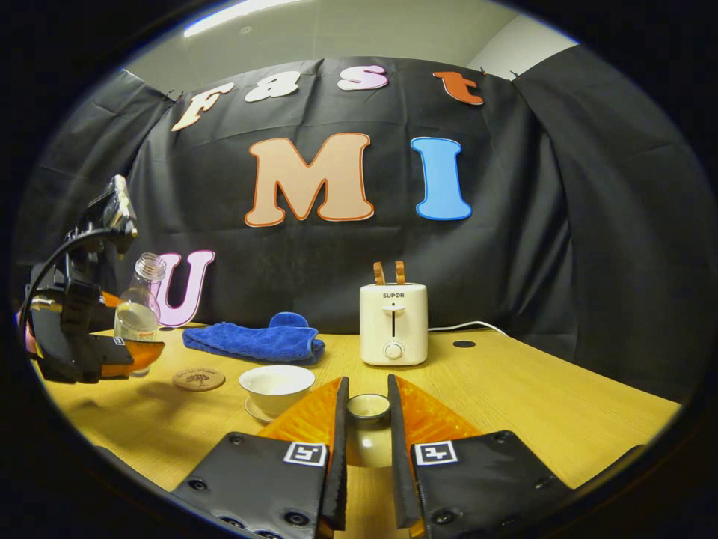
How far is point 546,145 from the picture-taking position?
59.9cm

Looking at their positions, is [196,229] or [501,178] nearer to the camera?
[501,178]

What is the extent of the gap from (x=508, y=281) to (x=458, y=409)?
23.33 inches

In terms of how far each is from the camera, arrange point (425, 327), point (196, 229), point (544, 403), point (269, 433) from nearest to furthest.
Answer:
point (269, 433)
point (544, 403)
point (425, 327)
point (196, 229)

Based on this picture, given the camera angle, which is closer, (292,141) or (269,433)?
(269,433)

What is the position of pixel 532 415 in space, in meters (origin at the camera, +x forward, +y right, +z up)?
(0.179, 0.206, -0.199)

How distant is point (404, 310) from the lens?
43.1 cm

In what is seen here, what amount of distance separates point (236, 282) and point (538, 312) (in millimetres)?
1025

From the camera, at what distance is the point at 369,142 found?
2.160 ft

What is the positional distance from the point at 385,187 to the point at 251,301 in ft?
1.922

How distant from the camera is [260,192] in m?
0.650

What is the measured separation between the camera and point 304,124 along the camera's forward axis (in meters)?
0.667

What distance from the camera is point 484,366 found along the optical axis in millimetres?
369

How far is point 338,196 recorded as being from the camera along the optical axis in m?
0.670

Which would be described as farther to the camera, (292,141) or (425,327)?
(292,141)

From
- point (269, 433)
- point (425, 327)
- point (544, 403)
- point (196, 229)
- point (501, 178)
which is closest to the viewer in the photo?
point (269, 433)

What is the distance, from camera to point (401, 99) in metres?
0.660

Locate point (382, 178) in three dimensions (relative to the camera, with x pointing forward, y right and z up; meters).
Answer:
(0.673, 0.069, 0.312)

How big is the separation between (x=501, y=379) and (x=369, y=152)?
74.3 centimetres

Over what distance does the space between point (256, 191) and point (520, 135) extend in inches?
38.78

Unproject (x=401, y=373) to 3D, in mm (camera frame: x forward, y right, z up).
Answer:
(382, 73, -210)

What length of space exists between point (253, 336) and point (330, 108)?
85.6cm

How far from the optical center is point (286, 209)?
66.7 cm
